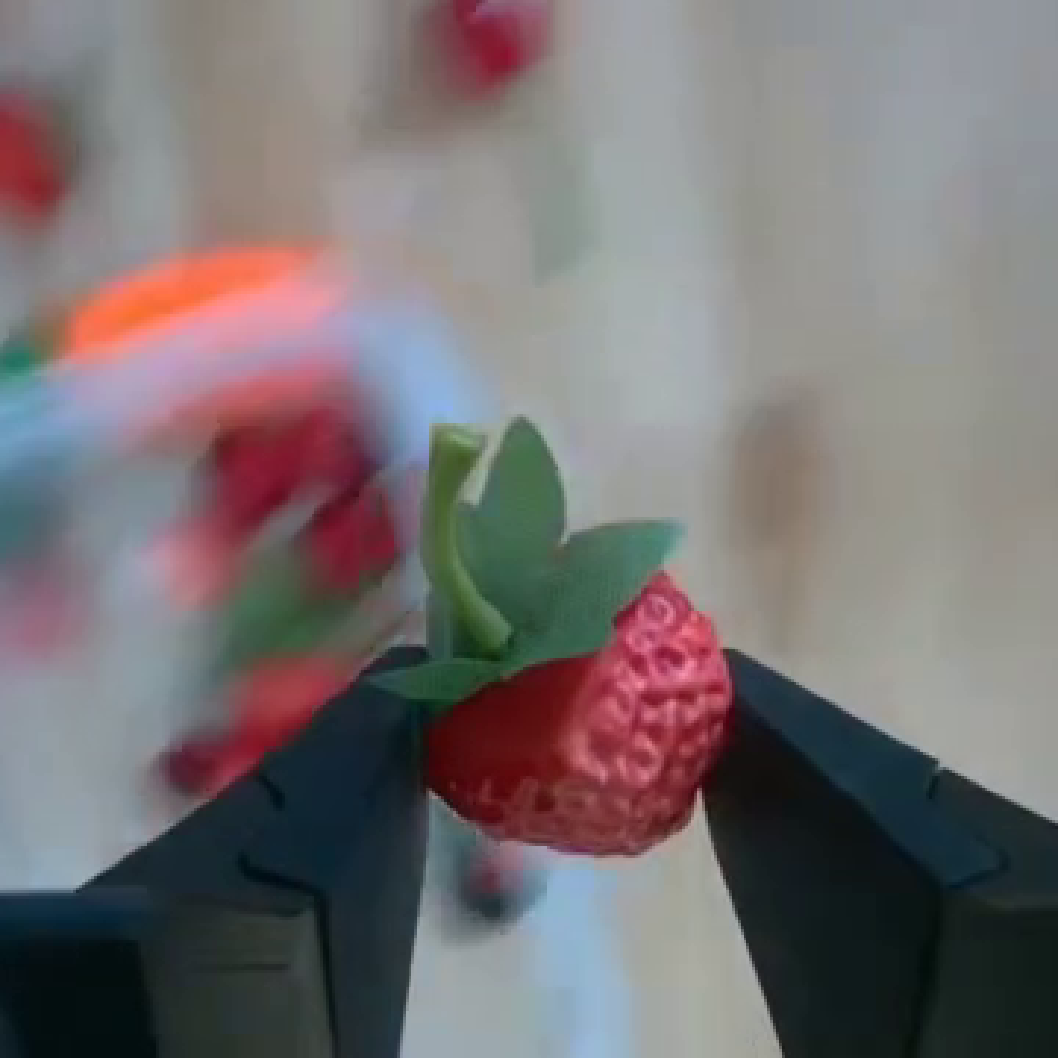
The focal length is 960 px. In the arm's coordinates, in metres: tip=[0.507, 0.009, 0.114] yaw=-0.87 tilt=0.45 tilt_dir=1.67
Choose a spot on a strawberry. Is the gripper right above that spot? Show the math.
Strawberry: at (571, 721)
Where the gripper would land: (589, 694)
Gap right in the image ~ 0.006 m
Gap up in the image ~ 0.004 m
Image right, in the arm's axes = (cos(yaw), sin(yaw)) = (cos(-0.87), sin(-0.87)) = (0.645, -0.764)
Image up, in the arm's axes = (-sin(yaw), cos(yaw)) = (0.764, 0.645)
Move = gap right * image right + gap up * image up = 0.006 * (0.645, -0.764) + 0.004 * (0.764, 0.645) = (0.007, -0.002) m
Target = tip + move = (0.507, 0.009) + (0.007, -0.002) = (0.514, 0.007) m
Distance to move = sqrt(0.007**2 + (-0.002)**2) = 0.007 m
Lined up (within 0.02 m)? 0.007 < 0.02, so yes
